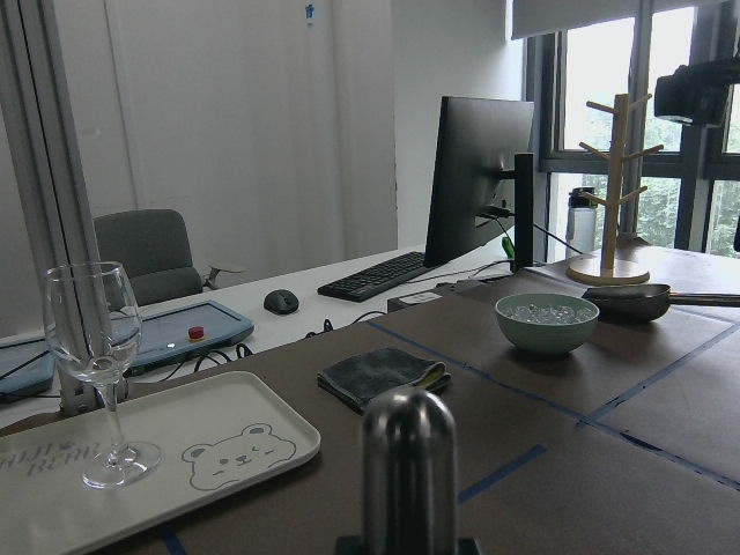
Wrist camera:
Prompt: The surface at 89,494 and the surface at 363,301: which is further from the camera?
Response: the surface at 363,301

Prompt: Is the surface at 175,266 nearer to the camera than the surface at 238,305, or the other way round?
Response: the surface at 238,305

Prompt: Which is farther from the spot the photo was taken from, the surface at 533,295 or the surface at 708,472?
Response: the surface at 533,295

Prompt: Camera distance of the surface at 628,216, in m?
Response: 1.30 m

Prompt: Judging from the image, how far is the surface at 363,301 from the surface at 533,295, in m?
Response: 0.58 m

